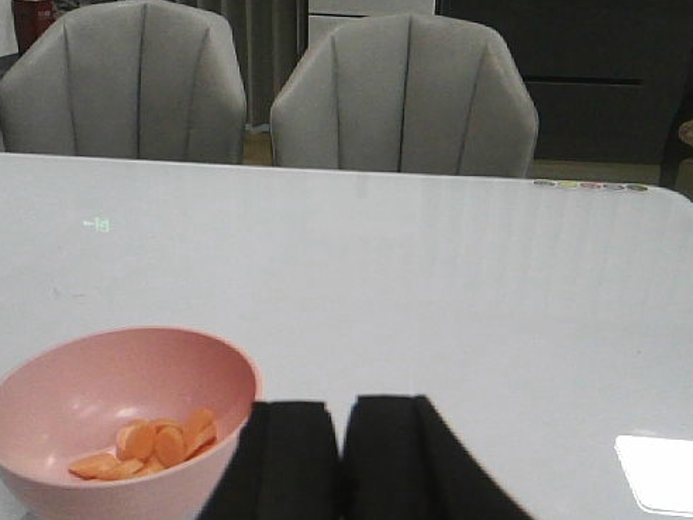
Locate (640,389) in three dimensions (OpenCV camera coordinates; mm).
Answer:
(197, 87, 476)

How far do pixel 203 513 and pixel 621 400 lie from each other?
0.43 m

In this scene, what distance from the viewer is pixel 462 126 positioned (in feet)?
4.25

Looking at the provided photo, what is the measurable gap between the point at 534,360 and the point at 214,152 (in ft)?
3.09

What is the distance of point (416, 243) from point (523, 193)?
219mm

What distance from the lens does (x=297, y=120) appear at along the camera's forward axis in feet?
4.12

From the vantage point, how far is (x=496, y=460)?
40.1 centimetres

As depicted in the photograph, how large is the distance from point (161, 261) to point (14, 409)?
0.930ft

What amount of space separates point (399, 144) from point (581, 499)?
1035mm

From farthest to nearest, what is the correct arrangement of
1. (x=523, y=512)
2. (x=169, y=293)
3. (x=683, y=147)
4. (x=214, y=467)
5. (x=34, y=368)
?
(x=683, y=147) → (x=169, y=293) → (x=34, y=368) → (x=214, y=467) → (x=523, y=512)

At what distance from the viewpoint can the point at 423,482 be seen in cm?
9.5

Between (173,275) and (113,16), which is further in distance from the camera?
(113,16)

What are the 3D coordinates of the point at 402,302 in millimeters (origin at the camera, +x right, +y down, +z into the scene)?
(46, 35, 576)

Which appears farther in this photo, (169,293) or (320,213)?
(320,213)

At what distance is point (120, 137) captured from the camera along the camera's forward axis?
1.40 m

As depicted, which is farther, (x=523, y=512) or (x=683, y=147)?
(x=683, y=147)

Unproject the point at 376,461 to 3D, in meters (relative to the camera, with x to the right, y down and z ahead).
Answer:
(0.004, 0.029, 0.100)

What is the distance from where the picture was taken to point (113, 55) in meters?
1.37

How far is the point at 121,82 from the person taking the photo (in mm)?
1381

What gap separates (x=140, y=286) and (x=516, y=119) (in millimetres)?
826

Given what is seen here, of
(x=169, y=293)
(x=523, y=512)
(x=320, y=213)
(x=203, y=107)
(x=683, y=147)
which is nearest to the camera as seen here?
(x=523, y=512)

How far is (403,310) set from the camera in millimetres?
563

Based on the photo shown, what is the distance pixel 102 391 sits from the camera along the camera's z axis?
1.312ft
